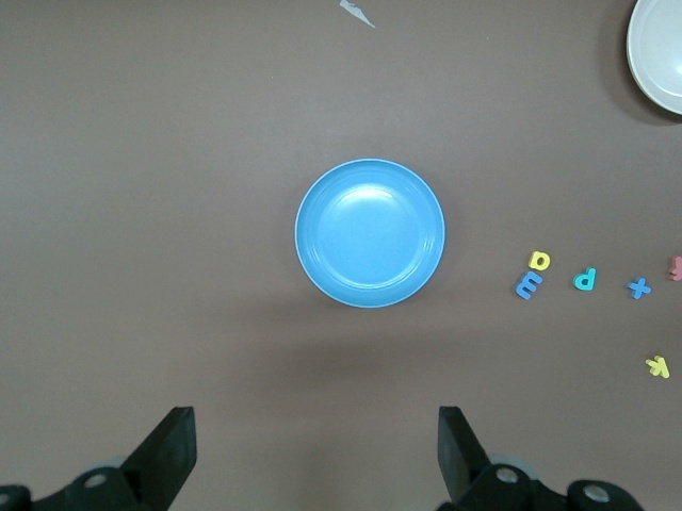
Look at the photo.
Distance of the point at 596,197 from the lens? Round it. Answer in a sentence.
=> The point at 596,197 sits 56cm from the camera.
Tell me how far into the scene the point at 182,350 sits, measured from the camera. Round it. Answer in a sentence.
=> From where the picture was taken, the point at 182,350 is about 60cm away.
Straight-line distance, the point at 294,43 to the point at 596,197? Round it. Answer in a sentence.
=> In the real scene, the point at 294,43 and the point at 596,197 are separated by 45cm, point to point.
